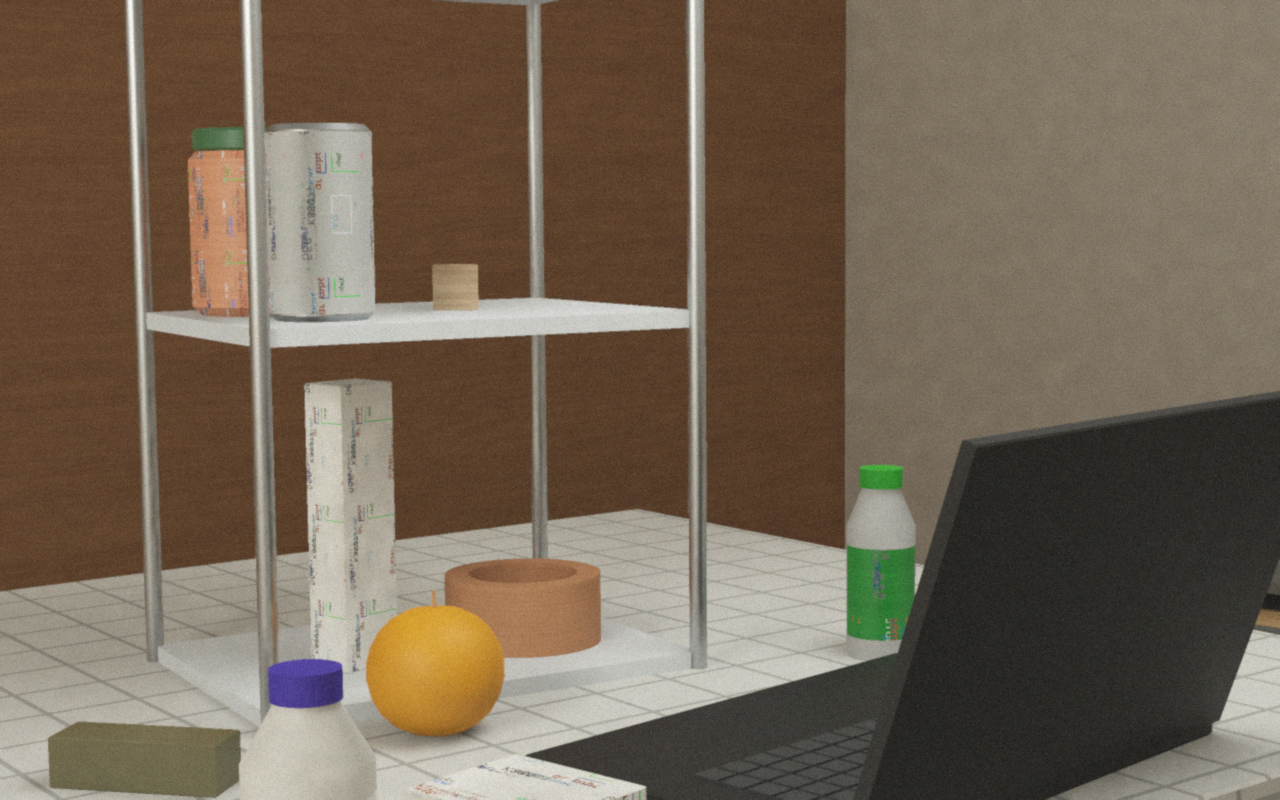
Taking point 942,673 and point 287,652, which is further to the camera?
point 287,652

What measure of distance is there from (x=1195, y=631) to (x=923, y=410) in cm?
421.3

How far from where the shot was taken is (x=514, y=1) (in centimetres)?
143.3

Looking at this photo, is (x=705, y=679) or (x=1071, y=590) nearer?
(x=1071, y=590)

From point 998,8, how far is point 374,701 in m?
4.16

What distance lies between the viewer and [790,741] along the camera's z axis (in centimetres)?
109.1

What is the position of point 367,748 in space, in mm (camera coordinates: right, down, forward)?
(-111, 142, 790)

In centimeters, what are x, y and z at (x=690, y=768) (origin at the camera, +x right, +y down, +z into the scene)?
(2.7, 19.8, 104.1)

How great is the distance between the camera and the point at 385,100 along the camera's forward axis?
425.6 centimetres

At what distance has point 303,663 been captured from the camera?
79.4 centimetres

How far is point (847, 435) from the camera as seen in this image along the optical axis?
5451 millimetres

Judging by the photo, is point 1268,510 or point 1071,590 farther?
point 1268,510

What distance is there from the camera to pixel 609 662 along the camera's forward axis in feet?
4.22

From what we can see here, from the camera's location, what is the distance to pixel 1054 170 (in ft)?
16.08

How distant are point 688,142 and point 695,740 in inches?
16.00

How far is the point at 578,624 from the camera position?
4.317ft

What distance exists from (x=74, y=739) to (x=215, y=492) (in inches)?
119.01
